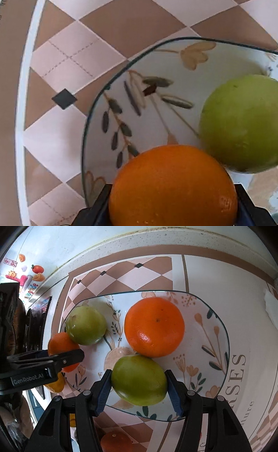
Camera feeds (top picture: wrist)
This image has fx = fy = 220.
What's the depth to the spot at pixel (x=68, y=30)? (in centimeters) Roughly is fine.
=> 15 centimeters
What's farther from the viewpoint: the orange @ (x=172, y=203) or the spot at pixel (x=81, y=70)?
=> the spot at pixel (x=81, y=70)
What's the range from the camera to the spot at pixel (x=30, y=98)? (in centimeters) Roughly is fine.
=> 15 centimeters
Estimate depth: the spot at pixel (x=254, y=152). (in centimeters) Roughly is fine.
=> 8 centimeters
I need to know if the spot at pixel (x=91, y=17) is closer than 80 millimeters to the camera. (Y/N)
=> N
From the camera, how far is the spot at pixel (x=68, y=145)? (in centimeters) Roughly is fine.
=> 15 centimeters
